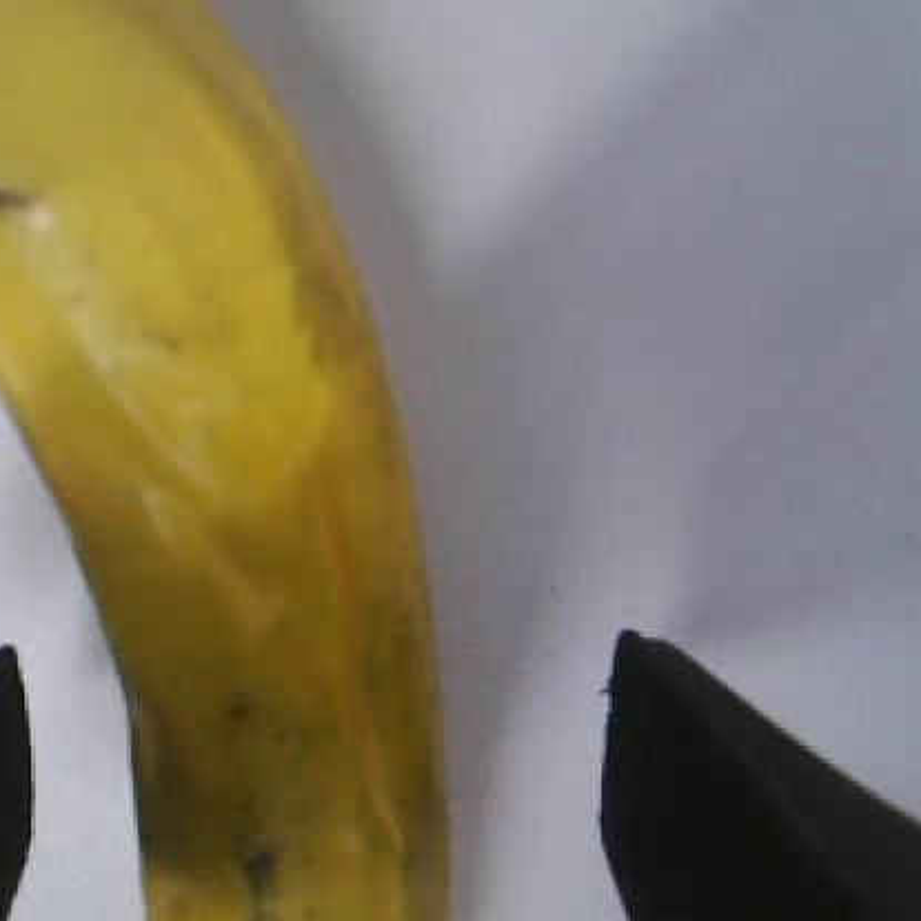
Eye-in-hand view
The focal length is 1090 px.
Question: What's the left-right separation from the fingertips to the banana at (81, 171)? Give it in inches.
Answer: I'd say 0.7 in to the left.

